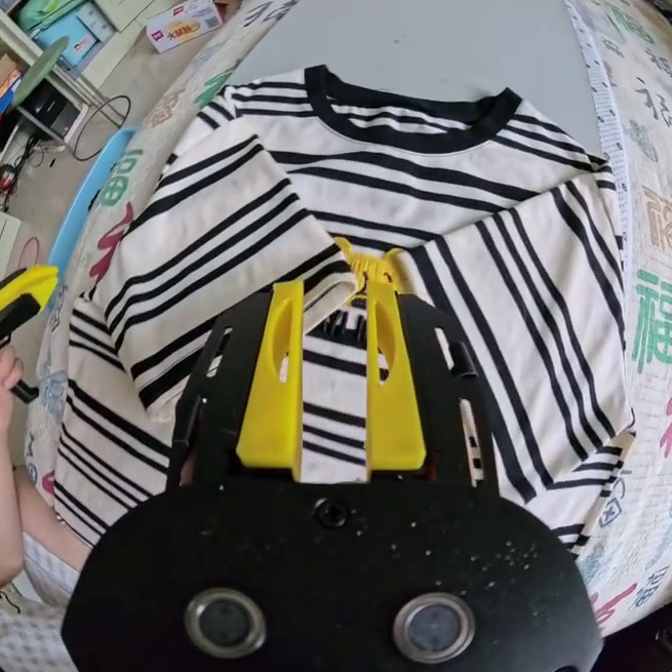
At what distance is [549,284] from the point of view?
234 mm

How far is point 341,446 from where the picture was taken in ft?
0.819

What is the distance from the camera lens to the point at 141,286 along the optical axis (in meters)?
0.270

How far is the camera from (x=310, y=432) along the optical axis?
0.252 meters

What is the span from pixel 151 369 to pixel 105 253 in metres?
0.215

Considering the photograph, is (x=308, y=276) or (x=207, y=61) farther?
(x=207, y=61)

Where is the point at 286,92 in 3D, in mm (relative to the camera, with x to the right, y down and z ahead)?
(-63, -295, 273)

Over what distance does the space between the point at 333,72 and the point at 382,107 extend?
10.0cm

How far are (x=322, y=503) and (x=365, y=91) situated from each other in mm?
389

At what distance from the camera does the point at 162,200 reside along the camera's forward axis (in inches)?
10.87

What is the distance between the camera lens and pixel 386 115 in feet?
0.853

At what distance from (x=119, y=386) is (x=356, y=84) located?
45.8 cm

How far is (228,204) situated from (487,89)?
357 mm

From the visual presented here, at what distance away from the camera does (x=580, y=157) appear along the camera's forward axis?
0.224m

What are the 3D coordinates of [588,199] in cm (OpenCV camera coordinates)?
(28.0, -13.9, 22.1)

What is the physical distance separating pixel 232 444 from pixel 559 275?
308 millimetres

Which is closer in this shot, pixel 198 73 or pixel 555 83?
pixel 555 83

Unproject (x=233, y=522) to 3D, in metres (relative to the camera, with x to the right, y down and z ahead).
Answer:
(-0.019, 0.036, 0.048)

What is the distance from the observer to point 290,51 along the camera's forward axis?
0.951ft

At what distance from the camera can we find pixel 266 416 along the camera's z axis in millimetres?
72

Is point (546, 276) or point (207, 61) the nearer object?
point (546, 276)
